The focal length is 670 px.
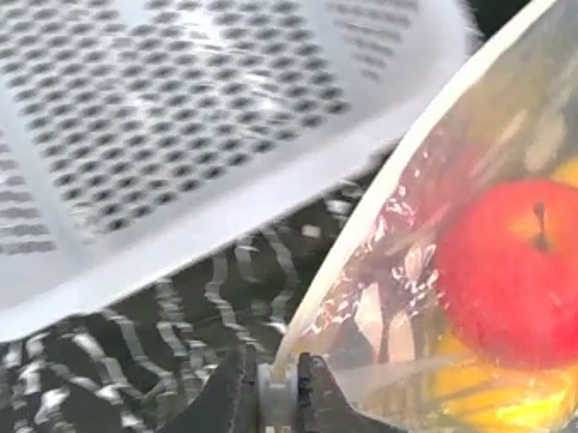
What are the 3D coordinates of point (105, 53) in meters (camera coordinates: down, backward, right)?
(-0.094, -0.400, -0.107)

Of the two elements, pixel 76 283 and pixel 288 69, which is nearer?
pixel 76 283

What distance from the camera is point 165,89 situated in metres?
0.396

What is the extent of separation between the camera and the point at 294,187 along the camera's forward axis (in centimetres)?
28.2

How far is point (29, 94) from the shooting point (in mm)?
404

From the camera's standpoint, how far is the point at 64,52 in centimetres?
40.2

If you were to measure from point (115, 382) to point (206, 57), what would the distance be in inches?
7.68

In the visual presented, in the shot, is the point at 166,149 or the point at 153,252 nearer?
the point at 153,252

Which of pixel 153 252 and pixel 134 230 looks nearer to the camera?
pixel 153 252

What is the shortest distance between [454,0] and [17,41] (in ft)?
0.850

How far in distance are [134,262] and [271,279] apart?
0.113 metres

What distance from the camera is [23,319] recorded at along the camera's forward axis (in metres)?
0.283

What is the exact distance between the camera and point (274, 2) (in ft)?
1.297

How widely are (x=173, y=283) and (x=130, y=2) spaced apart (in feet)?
0.546

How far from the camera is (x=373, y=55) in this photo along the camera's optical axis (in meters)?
0.345

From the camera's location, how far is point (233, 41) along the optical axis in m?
0.394

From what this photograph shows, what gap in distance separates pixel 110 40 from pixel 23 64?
0.054 meters

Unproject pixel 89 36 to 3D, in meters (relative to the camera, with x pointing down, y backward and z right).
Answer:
(-0.105, -0.402, -0.117)

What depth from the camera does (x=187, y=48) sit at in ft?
1.300

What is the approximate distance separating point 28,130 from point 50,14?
71 mm

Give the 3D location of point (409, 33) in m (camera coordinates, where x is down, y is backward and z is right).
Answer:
(-0.080, -0.302, 0.053)
